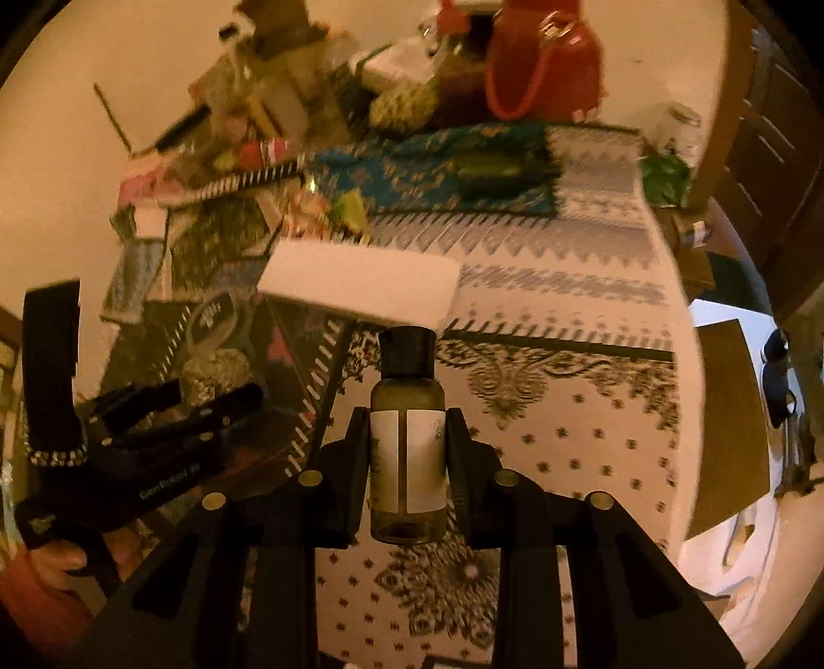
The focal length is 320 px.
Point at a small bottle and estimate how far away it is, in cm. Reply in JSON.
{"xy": [407, 419], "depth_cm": 10.3}
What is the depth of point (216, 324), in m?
0.262
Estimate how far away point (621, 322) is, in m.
0.168
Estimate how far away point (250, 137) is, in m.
0.341
